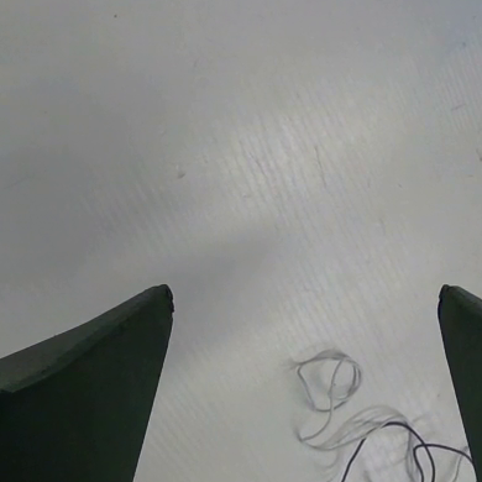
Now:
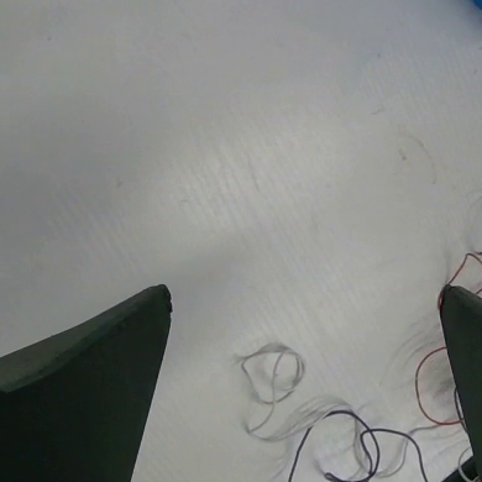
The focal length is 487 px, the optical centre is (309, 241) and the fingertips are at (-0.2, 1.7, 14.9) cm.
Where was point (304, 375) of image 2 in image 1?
[360, 384]
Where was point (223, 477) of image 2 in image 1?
out of view
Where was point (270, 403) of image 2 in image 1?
[324, 411]
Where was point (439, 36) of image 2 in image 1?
out of view
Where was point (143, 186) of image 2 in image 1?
[206, 178]
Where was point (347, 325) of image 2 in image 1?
[408, 334]
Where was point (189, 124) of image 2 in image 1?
[258, 113]
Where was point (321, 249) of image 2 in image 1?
[387, 252]
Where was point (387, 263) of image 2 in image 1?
[454, 271]
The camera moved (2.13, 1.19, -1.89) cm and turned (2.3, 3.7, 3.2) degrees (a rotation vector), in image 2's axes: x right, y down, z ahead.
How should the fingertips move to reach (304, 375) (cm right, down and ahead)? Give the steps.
In image 1: (360, 384)
Lens distortion: small
With the camera's turn undone = (360, 384) rotated by (-2.3, -3.7, -3.2) degrees = (337, 402)
Shift in x = 337 - 304 = 33 px
Pixels from centre = 337 - 309 = 28 px
Depth = (focal length × move right - pixels from centre × move ahead) / shift = (487 × 2.13 - 28 × (-1.89)) / 33 = (1037.31 - (-52.92)) / 33 = 1090.23 / 33 = 33.0 cm
Right of the camera = (x - centre x) × depth / focal length = (304 - 309) × 33.0 / 487 = -0.3 cm
Down from the camera = (y - centre y) × depth / focal length = (375 - 241) × 33.0 / 487 = 9.1 cm
From the fingertips = (right, down, depth) - fingertips = (-0.3, 9.1, 33.0) - (-0.2, 1.7, 14.9) = (-0.1, 7.4, 18.1) cm
Between the fingers? no
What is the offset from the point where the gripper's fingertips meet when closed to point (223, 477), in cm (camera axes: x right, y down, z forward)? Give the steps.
In image 1: out of view, so can't triangulate
Estimated depth ≈ 30.8 cm
Right of the camera ≈ -5.5 cm
Down from the camera ≈ 15.1 cm
From the fingertips = (right, down, depth) - fingertips = (-5.5, 15.1, 30.8) - (-0.2, 1.7, 14.9) = (-5.3, 13.4, 15.9) cm
Between the fingers? no
